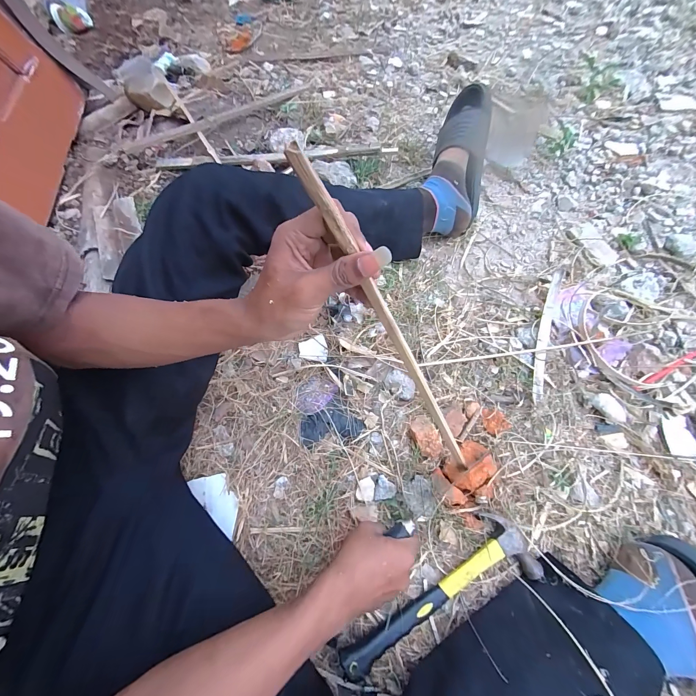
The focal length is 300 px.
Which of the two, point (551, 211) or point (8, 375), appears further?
point (551, 211)

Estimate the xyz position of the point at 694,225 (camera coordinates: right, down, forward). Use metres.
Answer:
(0.735, -0.259, 0.635)

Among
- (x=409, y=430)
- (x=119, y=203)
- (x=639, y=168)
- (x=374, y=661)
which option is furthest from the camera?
(x=639, y=168)

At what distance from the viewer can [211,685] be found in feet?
0.733

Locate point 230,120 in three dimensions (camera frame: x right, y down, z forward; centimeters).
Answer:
(-29.2, -56.7, 74.8)

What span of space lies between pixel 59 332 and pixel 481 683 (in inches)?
20.50

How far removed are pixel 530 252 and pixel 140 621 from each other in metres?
0.811

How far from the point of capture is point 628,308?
566mm

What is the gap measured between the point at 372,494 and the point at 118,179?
0.849 meters

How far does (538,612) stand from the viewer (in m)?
0.343

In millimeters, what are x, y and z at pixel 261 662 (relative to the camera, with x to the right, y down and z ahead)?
(-70, 251, 240)

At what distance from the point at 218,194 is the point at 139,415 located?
29.9cm

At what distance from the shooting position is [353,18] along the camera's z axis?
1.037 m

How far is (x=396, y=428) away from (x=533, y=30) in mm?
1390

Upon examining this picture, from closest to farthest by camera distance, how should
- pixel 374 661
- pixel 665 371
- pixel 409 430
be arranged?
pixel 374 661 → pixel 409 430 → pixel 665 371

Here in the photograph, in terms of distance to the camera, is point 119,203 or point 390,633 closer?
point 390,633

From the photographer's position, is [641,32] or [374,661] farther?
[641,32]

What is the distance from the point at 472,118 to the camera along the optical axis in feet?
1.829

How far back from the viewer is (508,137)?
746 millimetres

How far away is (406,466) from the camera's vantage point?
437mm

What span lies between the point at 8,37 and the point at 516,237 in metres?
1.140

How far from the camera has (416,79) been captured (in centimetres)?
88.1

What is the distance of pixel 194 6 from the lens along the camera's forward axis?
1.075 meters
